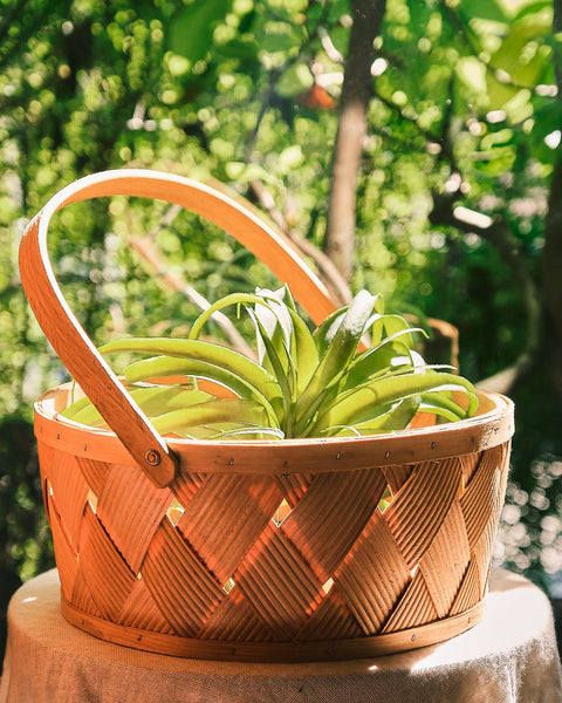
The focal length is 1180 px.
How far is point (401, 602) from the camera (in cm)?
80.5
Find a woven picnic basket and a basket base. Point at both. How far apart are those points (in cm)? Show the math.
Woven picnic basket: pixel (227, 497), depth ≈ 76.0 cm
Basket base: pixel (275, 647), depth ≈ 78.8 cm
Gap across the image ≈ 10.8 cm
Depth gap = 78.8 - 76.0 = 2.8 cm
Distance = √(gap across the image² + depth gap²) = √(10.8² + 2.8²) = 11.2 cm
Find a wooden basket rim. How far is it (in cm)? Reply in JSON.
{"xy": [292, 450], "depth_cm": 75.0}
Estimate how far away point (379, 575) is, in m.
0.79
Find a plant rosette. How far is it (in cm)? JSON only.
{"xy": [290, 377], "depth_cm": 89.0}
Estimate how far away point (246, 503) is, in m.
0.76
